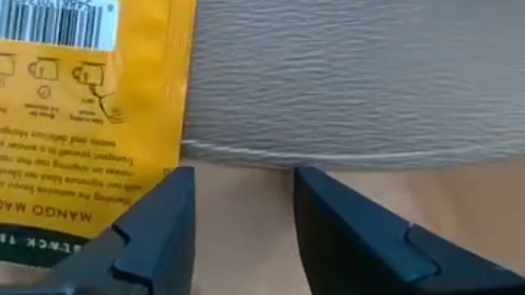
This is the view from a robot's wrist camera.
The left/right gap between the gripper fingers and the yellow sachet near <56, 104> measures 4.4 cm to the left.
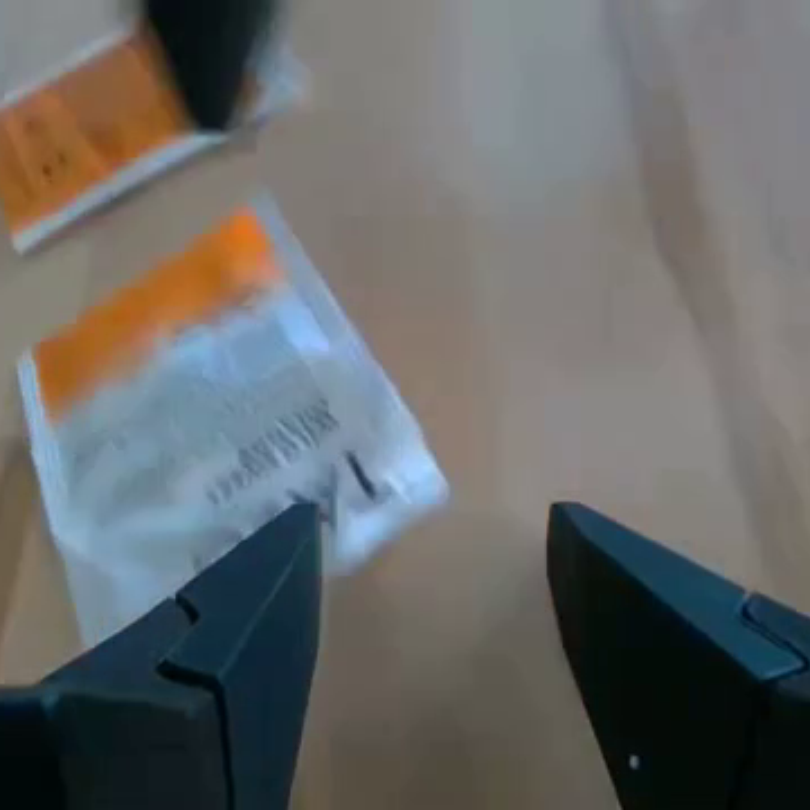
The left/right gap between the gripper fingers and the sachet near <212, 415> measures 4.1 cm to the left.
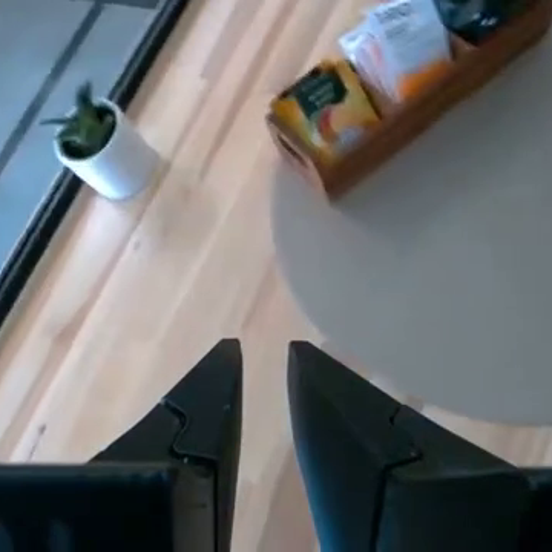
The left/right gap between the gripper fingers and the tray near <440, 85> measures 16.7 cm to the right.
